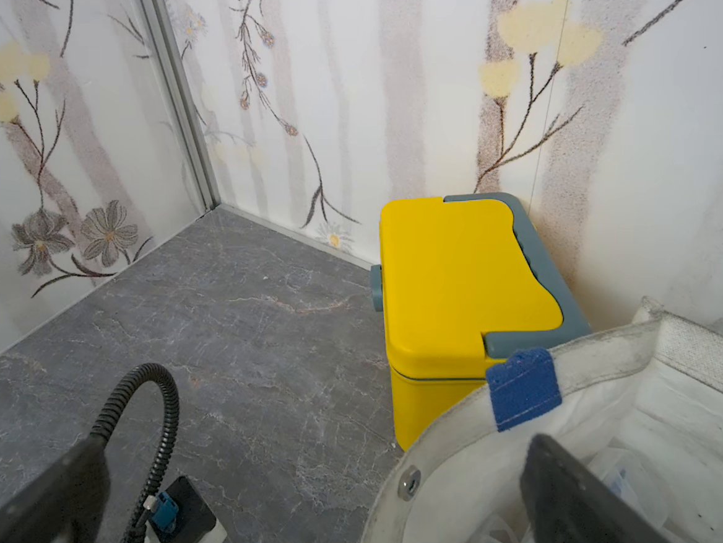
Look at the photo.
Question: Euclidean distance, fingertips → the yellow box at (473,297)?
Answer: 12.3 in

